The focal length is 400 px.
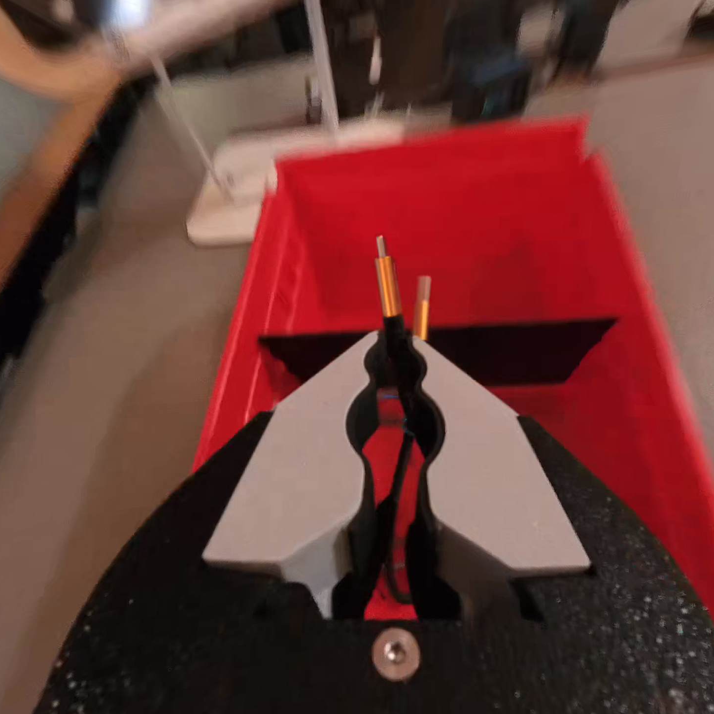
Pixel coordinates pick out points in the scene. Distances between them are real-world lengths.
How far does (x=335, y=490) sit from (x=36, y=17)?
361 mm

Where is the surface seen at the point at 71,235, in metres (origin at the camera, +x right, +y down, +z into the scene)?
(-0.329, -0.138, 0.503)

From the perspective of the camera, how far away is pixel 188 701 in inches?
1.77

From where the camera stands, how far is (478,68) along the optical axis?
0.403 m

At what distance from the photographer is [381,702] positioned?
0.142 feet

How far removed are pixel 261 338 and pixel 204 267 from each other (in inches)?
8.65

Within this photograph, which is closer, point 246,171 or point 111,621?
point 111,621

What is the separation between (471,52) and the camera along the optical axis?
0.422 meters

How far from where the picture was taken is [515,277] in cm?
32.5

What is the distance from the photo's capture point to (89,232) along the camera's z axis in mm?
488

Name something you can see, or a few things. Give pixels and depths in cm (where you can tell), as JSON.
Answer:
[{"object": "black usb-c cable", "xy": [388, 287]}, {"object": "red bin", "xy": [482, 222], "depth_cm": 31.7}]

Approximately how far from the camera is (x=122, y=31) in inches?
11.11

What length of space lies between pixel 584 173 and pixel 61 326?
1.536 feet

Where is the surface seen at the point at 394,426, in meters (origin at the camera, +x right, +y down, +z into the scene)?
(0.028, 0.051, 0.282)

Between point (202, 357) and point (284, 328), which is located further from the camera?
point (202, 357)

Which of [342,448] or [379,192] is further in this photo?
[379,192]

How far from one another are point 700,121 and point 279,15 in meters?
1.884

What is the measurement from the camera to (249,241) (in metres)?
0.424
